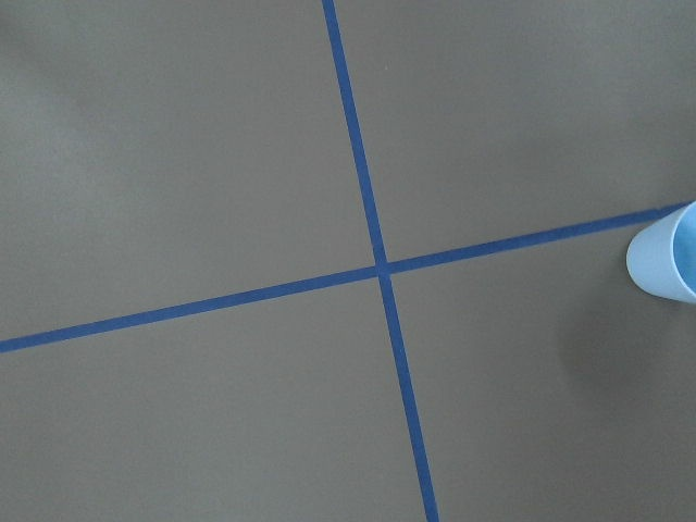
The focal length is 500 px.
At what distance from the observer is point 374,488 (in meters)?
0.415

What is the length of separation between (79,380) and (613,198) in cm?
50.0

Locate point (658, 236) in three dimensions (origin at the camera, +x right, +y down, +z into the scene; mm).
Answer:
(233, -20, 378)

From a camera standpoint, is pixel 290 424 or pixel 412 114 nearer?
pixel 290 424

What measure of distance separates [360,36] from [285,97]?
95mm

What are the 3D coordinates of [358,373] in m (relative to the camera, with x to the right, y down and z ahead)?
(0.009, 0.095, 0.433)

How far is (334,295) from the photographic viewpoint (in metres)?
0.447

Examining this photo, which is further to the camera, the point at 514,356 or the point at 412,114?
the point at 412,114

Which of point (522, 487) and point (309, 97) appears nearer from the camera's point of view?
point (522, 487)

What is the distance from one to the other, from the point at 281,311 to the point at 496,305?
0.616 ft

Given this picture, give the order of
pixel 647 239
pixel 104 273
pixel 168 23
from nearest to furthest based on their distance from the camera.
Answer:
pixel 647 239 → pixel 104 273 → pixel 168 23

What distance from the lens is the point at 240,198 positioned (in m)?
0.469

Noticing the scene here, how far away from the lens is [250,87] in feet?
1.604

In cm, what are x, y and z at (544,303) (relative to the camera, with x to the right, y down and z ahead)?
(16.8, 3.5, 43.2)

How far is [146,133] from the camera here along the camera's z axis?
0.487 metres

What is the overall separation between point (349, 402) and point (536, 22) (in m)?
0.394

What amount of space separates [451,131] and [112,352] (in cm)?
36.8

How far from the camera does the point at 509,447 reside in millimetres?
413

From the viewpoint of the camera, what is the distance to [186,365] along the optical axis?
0.444 metres

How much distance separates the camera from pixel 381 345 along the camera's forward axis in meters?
0.436

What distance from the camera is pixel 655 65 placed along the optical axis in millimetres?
463

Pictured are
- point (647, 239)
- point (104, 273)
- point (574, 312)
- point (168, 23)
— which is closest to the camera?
point (647, 239)

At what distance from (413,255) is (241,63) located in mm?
252
